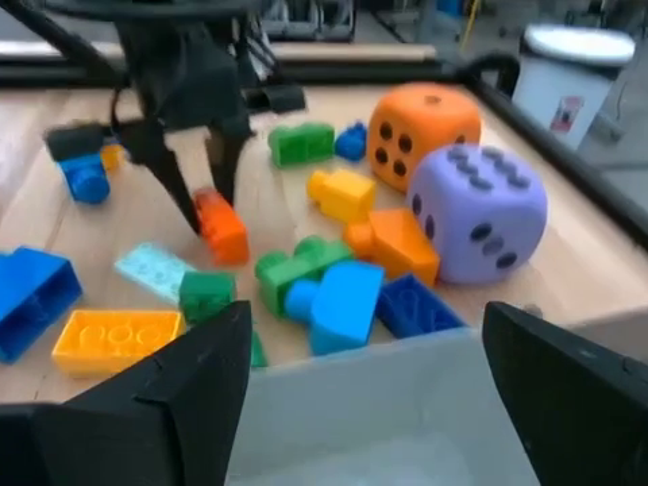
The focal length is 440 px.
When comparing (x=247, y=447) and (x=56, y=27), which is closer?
(x=247, y=447)

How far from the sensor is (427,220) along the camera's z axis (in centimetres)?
32.1

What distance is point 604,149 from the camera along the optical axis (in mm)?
2416

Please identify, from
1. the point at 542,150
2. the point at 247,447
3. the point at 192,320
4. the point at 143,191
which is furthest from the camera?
the point at 542,150

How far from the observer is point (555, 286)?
33.6cm

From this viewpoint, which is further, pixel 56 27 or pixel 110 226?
pixel 56 27

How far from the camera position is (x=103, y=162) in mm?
375

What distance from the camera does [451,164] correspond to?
31.2cm

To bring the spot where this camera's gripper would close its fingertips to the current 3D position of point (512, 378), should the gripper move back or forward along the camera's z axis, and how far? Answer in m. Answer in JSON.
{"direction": "back", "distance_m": 0.018}

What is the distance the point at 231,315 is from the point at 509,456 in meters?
0.16

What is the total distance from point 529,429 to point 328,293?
19.1 centimetres

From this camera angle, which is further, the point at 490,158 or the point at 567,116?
the point at 567,116

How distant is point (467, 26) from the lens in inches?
152.11

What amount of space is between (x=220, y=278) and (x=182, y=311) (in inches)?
1.22

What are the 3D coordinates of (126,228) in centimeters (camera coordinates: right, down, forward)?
(-16.1, -1.2, 35.6)

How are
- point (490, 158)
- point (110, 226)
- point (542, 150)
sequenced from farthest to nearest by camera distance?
1. point (542, 150)
2. point (110, 226)
3. point (490, 158)

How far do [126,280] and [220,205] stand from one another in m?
0.09

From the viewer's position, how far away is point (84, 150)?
0.885 ft

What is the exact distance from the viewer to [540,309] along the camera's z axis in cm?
31.7

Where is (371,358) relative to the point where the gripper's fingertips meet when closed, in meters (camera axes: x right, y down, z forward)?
(0.009, 0.030, 0.076)

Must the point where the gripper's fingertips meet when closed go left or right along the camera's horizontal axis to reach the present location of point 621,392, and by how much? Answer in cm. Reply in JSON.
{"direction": "right", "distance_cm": 3.2}

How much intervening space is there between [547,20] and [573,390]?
4906 mm

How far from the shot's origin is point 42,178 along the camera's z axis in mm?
402

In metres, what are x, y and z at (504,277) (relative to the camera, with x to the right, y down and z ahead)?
(0.137, 0.026, 0.329)

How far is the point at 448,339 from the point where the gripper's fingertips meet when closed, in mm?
96

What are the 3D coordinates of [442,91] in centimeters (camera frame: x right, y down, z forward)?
(11.3, -14.5, 41.6)

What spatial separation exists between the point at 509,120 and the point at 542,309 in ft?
1.05
